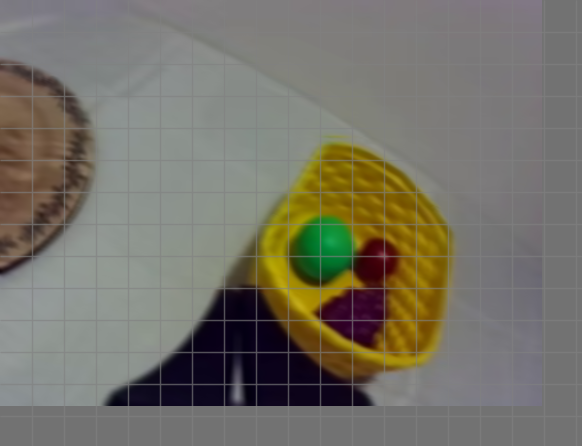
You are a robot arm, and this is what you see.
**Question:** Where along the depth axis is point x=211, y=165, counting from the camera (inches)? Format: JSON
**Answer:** {"result_in": 18.8}

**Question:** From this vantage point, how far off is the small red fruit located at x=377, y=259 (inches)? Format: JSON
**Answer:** {"result_in": 17.5}

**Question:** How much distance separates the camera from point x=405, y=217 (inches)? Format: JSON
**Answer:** {"result_in": 18.0}

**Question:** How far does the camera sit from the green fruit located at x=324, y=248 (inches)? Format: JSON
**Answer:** {"result_in": 16.3}

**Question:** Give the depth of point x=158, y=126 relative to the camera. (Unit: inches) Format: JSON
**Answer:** {"result_in": 18.9}

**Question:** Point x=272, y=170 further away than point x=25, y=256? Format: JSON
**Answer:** {"result": true}

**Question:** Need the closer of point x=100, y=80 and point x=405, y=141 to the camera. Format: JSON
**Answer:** {"result": "point x=100, y=80"}

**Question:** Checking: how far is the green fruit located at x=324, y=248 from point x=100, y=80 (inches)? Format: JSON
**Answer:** {"result_in": 13.5}

